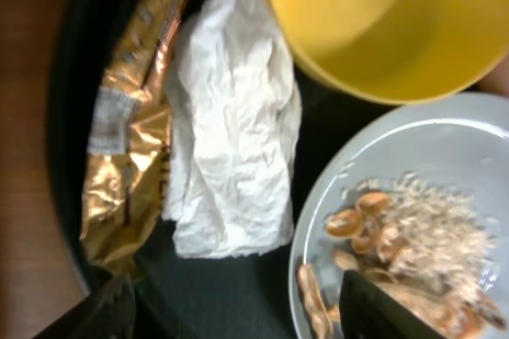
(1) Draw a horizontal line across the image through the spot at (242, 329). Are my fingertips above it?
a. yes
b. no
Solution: a
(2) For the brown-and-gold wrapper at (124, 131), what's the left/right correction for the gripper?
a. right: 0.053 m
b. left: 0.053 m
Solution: b
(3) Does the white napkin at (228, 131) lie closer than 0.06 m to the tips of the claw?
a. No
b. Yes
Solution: a
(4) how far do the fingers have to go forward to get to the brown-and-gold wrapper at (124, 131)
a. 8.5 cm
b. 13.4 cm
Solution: a
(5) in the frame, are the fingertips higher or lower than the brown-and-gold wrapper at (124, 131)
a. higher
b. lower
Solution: b
